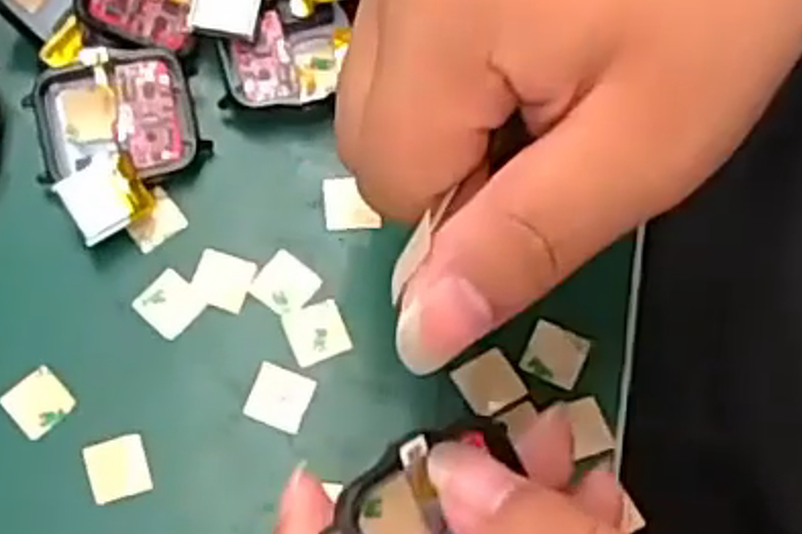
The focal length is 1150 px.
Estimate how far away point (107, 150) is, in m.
0.315
